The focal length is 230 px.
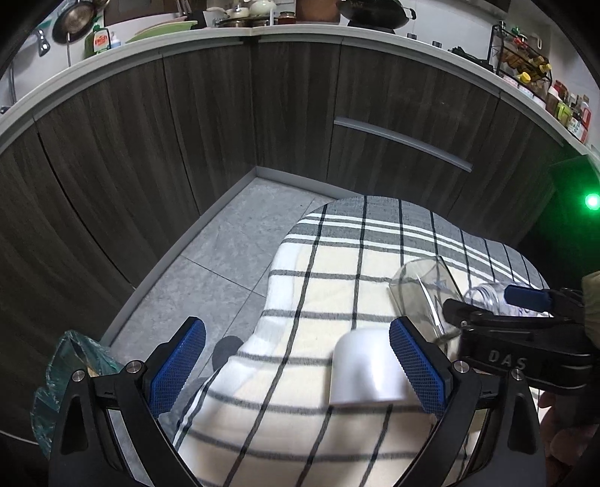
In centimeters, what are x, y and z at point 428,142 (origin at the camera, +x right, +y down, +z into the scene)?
(50.2, -43.2, 70.6)

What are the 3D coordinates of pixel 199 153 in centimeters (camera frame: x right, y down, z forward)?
(-37.0, -38.0, 75.4)

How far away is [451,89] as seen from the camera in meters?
0.504

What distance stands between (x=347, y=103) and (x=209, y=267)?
849 millimetres

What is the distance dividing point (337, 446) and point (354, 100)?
0.969m

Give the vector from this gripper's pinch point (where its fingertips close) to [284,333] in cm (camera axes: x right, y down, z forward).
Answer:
(-1.4, 5.0, 10.3)

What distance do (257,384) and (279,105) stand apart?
1.020 metres

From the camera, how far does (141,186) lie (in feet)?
1.861

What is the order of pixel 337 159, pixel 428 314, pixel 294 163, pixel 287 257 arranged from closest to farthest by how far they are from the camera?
pixel 428 314 < pixel 287 257 < pixel 337 159 < pixel 294 163

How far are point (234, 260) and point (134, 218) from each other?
1.411 ft

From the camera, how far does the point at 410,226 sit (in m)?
0.345

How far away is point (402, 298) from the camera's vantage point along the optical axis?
9.47 inches

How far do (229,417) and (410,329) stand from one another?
0.187 metres

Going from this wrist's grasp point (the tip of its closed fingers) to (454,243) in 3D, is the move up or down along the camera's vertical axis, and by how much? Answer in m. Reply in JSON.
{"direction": "up", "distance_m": 0.053}

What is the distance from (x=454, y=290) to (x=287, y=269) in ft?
0.664

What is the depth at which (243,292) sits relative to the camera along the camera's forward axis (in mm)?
813

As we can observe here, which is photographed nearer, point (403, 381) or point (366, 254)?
point (403, 381)

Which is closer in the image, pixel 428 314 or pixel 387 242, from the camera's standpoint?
pixel 428 314

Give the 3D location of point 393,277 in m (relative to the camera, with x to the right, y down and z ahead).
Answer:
(0.123, 0.029, 0.274)

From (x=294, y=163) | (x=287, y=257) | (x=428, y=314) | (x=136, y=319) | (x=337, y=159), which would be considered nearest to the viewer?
(x=428, y=314)

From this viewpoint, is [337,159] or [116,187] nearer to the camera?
[116,187]

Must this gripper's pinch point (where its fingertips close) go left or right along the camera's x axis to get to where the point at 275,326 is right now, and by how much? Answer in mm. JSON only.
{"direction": "left", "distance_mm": 24}

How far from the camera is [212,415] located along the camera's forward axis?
17.2 centimetres

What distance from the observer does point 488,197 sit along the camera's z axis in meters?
0.708

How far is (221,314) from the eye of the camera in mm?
757

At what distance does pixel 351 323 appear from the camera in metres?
0.242

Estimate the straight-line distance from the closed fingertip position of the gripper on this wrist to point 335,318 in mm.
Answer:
127
